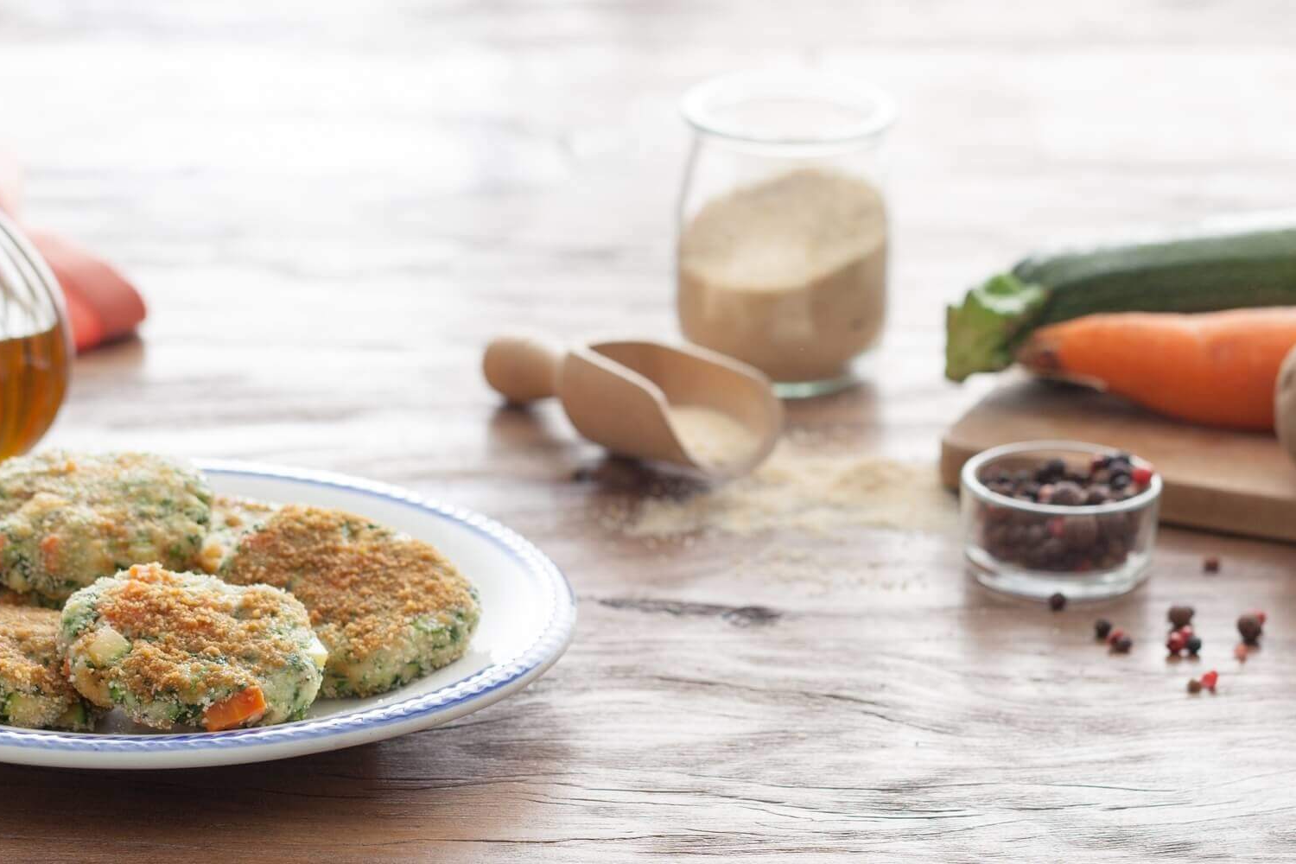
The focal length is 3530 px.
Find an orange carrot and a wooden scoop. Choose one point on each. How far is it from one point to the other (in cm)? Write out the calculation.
Orange carrot: pixel (1256, 347), depth ≈ 115.5 cm
Wooden scoop: pixel (647, 399), depth ≈ 111.2 cm
Gap across the image ≈ 20.0 cm
Depth gap = 115.5 - 111.2 = 4.3 cm
Distance = sqrt(gap across the image^2 + depth gap^2) = sqrt(20.0^2 + 4.3^2) = 20.5 cm
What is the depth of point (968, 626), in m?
1.026
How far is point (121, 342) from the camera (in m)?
1.239
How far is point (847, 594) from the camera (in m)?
1.049
